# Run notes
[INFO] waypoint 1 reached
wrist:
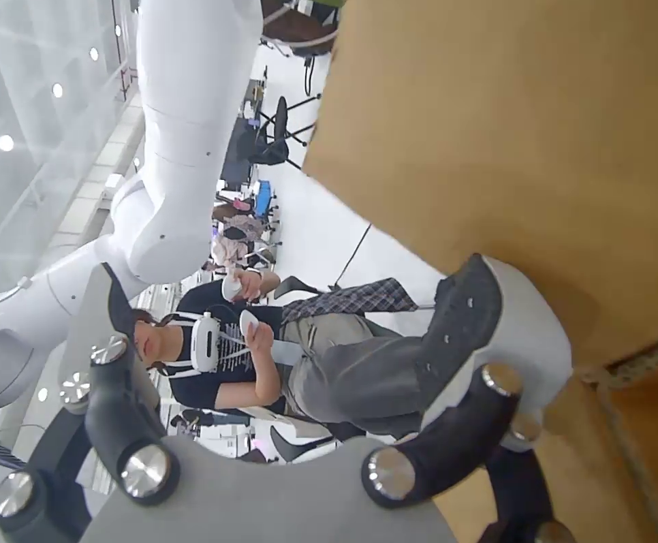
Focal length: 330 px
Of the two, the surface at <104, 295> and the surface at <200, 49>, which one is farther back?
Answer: surface at <200, 49>
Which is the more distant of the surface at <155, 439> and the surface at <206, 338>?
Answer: surface at <206, 338>
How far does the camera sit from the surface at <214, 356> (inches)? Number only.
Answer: 39.0
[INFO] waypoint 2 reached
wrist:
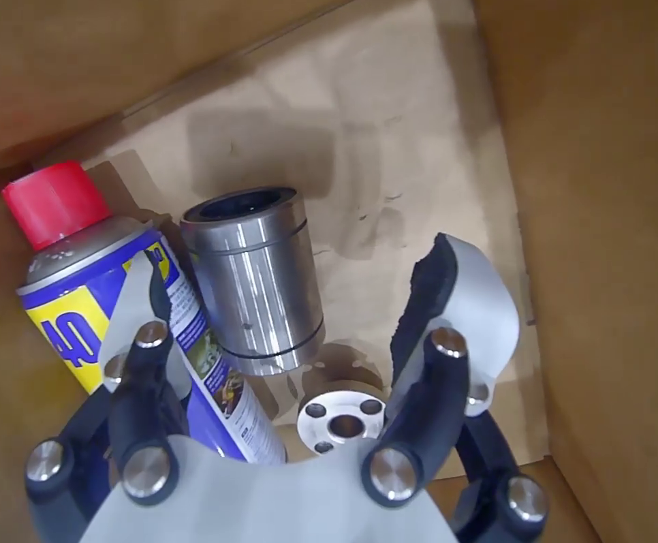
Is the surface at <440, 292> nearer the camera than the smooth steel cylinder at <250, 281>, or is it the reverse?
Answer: surface at <440, 292>
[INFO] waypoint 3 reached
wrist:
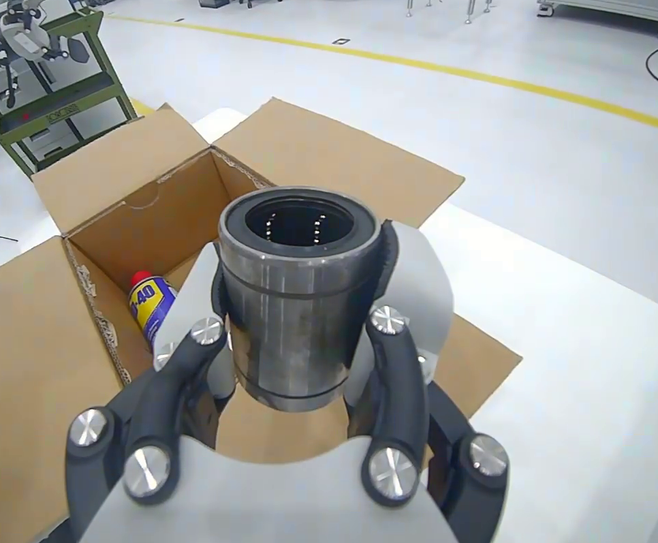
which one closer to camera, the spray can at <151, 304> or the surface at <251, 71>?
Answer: spray can at <151, 304>
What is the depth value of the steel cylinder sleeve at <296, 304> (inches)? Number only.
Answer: 3.7
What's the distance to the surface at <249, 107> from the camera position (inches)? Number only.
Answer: 83.9
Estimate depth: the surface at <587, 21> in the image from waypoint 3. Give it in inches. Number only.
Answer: 96.9
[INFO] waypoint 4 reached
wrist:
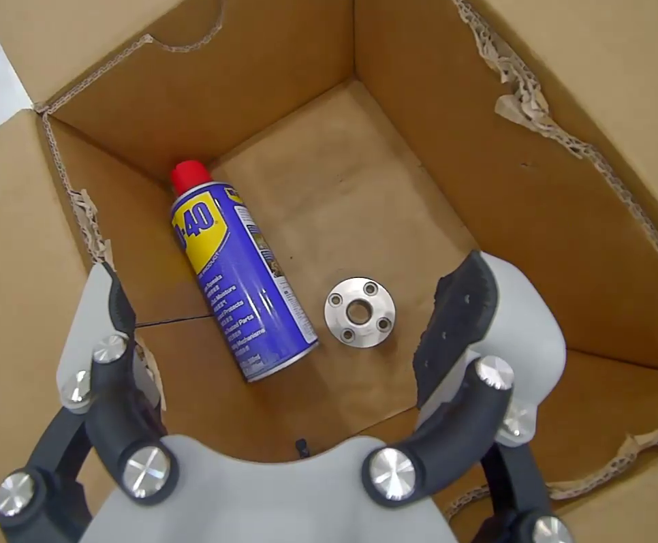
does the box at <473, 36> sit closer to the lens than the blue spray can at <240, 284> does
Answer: Yes
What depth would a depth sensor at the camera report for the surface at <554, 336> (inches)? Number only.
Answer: 3.1
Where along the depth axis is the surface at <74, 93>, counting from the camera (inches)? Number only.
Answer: 6.6
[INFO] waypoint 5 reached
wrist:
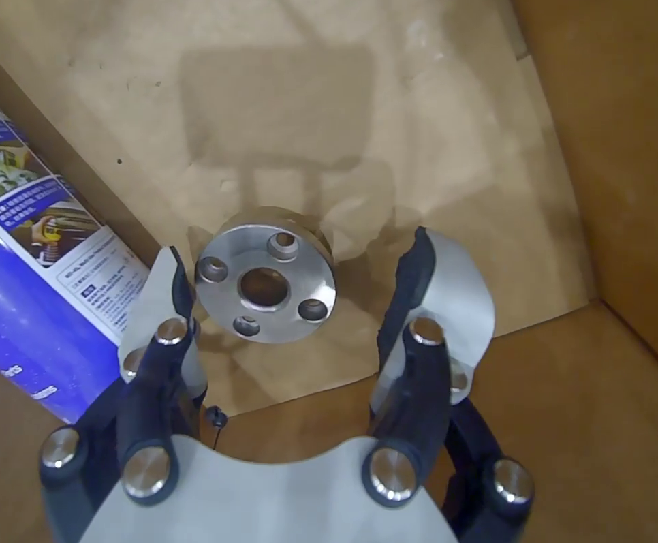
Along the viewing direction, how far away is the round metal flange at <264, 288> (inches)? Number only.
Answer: 4.5
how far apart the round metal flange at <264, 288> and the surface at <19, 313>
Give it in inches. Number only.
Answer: 3.1
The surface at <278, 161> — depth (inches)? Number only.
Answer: 4.7
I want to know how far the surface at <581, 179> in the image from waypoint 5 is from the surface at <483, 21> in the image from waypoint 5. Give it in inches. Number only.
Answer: 2.5
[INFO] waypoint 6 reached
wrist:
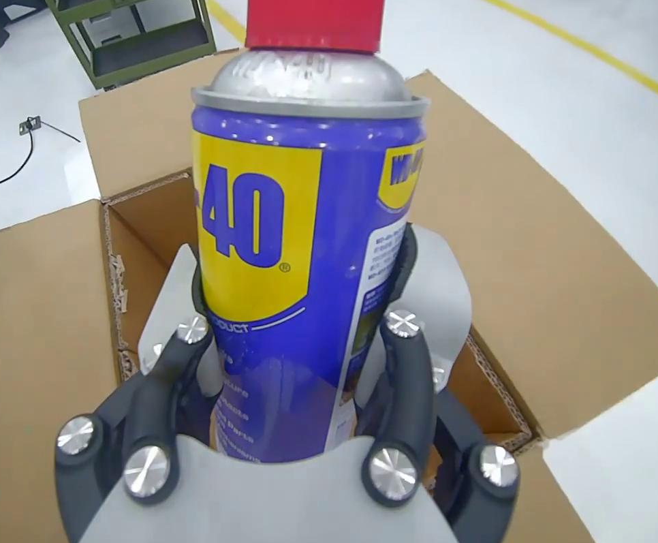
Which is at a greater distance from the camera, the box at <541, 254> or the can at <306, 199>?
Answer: box
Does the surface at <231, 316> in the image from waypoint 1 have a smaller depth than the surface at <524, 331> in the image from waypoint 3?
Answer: No
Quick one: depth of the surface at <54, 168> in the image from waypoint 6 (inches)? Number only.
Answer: 46.7
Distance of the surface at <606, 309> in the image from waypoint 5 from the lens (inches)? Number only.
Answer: 5.7
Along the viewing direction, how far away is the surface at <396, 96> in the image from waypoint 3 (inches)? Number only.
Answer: 80.5
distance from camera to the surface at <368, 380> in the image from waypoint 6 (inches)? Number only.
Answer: 3.9
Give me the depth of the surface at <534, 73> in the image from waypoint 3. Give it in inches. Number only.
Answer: 80.9
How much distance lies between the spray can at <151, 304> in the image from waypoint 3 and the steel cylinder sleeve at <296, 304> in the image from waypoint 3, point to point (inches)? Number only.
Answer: 14.8
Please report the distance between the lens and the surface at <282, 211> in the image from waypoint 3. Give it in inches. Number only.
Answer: 4.6
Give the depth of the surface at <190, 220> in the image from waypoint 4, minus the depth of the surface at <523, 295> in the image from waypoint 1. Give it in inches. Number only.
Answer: 6.4
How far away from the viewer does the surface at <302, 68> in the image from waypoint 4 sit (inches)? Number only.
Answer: 10.2
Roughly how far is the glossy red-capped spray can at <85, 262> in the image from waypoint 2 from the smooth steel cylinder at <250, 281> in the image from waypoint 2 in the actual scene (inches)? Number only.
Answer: 2.4
